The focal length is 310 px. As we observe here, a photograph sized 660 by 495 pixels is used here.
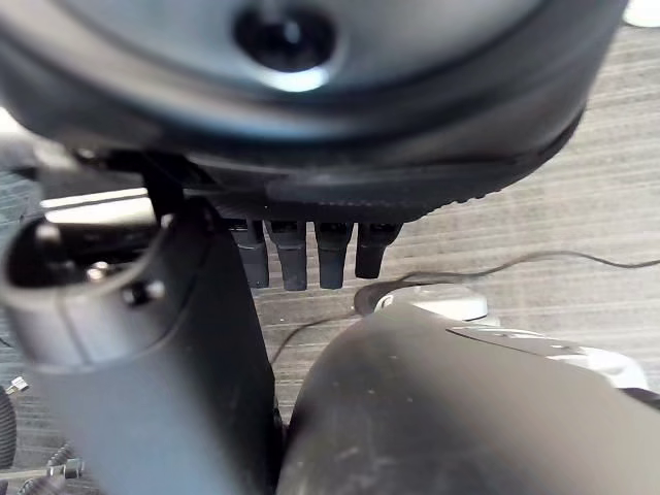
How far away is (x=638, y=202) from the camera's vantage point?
517 mm

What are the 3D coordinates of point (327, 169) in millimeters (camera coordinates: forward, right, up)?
(62, 0, 17)

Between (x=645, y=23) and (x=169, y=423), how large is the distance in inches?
33.89

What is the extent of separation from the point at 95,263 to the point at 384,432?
61 mm

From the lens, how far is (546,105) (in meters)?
0.057

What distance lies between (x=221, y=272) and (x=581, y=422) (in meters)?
0.076

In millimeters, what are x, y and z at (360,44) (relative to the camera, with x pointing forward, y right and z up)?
(45, 5, 30)

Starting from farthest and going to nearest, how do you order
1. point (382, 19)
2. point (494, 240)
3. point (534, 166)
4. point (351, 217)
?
point (494, 240)
point (351, 217)
point (534, 166)
point (382, 19)

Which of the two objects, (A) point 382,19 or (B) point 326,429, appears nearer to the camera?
(A) point 382,19

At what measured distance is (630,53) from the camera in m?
0.527

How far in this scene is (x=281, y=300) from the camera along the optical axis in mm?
624

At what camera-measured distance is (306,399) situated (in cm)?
8.5

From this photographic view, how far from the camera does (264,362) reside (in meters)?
0.078

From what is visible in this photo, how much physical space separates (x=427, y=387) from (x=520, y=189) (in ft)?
1.949

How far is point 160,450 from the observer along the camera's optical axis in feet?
0.169

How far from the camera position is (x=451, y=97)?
5.1 cm

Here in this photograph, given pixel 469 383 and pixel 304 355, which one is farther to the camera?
pixel 304 355

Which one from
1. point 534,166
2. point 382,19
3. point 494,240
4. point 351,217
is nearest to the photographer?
point 382,19

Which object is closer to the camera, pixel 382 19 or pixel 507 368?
pixel 382 19

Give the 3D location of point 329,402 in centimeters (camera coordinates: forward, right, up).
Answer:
(7.9, 0.0, -3.7)

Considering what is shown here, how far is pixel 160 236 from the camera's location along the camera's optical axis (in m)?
0.050

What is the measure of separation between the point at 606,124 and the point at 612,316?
0.325 metres

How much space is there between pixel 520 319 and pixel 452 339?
54.3 centimetres
